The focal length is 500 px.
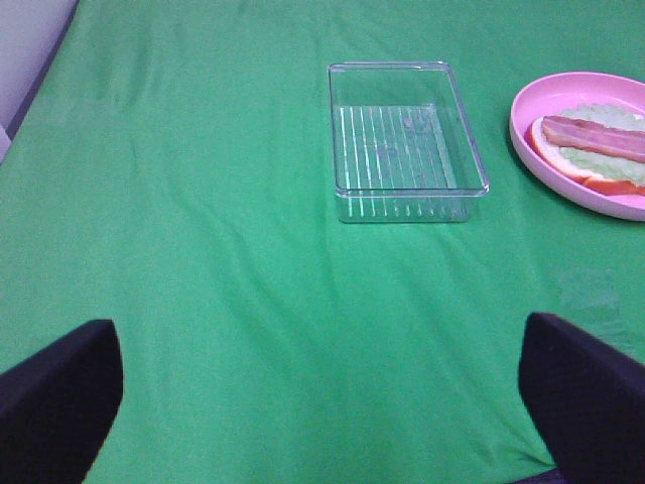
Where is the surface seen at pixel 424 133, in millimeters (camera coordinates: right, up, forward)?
(113, 94, 541)

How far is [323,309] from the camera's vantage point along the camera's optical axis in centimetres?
40.1

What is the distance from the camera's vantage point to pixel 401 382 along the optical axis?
364 mm

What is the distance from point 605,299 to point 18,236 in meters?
0.501

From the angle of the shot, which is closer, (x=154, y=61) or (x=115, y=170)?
(x=115, y=170)

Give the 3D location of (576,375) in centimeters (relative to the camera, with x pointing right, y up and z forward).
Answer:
(5.0, -3.1, 9.9)

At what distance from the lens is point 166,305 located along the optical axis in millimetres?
400

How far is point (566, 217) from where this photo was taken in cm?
47.1

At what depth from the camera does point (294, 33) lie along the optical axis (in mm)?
661

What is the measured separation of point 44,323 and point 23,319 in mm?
18

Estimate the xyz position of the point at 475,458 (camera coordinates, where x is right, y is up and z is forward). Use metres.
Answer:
(0.102, -0.158, 0.333)

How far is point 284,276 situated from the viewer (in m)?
0.419

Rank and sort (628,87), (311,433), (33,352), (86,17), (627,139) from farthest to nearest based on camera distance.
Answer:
(86,17) → (628,87) → (627,139) → (33,352) → (311,433)

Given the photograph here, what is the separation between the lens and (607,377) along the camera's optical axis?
0.295 feet

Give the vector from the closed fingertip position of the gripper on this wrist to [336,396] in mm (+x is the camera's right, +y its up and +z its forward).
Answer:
(11, -94, 236)

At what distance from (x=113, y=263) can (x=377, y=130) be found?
297 millimetres

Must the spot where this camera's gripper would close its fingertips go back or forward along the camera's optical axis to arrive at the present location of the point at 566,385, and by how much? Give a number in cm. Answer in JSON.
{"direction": "back", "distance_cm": 1.8}

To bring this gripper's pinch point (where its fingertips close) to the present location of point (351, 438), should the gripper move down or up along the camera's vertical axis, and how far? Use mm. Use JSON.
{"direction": "down", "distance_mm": 116}

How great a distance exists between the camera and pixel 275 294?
40.8 cm

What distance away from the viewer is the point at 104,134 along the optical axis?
525 millimetres

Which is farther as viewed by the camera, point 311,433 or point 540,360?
point 311,433

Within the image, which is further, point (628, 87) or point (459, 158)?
point (628, 87)

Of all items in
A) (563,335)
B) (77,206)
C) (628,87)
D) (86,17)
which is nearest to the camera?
(563,335)

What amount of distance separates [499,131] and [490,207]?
114 mm

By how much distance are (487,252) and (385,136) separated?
17.0 centimetres

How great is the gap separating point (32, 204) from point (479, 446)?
42.6 centimetres

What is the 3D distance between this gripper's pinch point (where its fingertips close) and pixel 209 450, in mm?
254
